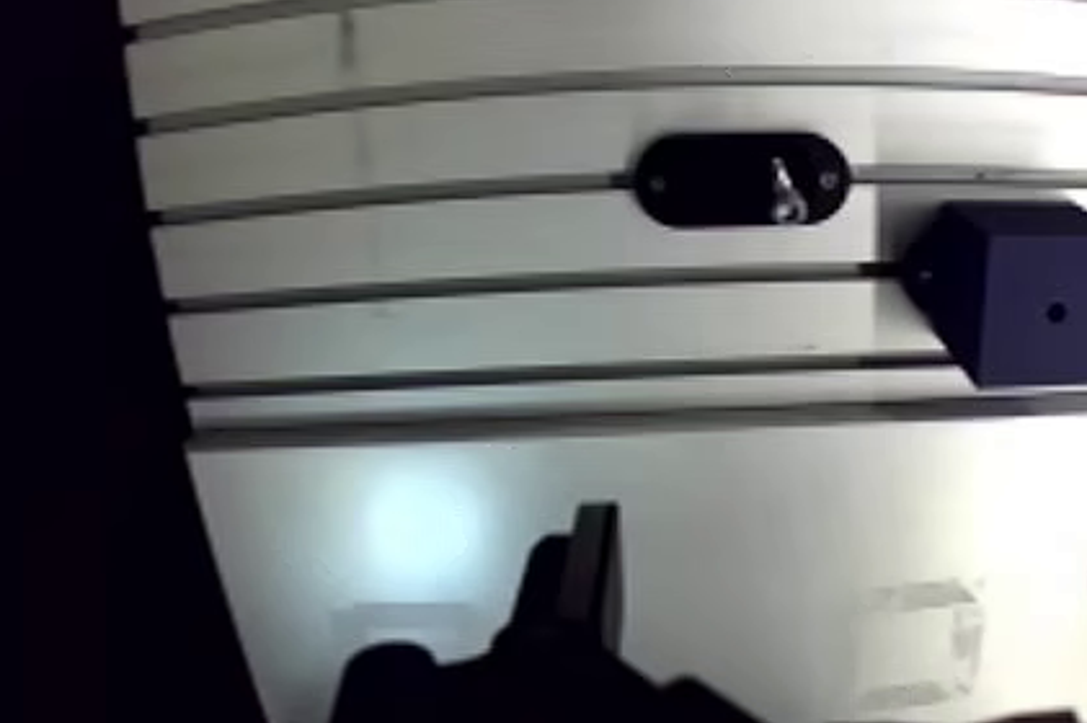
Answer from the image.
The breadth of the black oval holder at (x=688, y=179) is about 4 centimetres.
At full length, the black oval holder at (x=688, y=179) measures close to 11 centimetres.
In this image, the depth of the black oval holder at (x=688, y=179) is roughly 46 centimetres.
